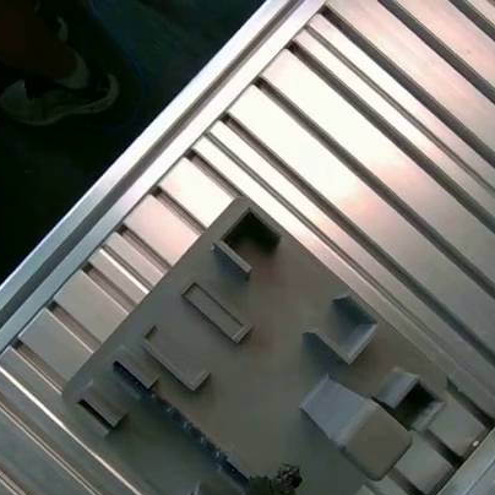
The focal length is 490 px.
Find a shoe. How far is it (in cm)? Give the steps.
Position in the image: (37, 103)
Opposite edges: (0, 106), (116, 94)
Size in the image = sqrt((116 - 0)**2 + (106 - 94)**2) = 117 px
Real size ~ 28.5 cm
Distance from the camera = focal length * real size / size in the image = 490 * 28.5 / 117 = 119.4 cm
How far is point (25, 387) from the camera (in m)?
0.370
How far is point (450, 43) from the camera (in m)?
0.384
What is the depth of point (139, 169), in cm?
38.1
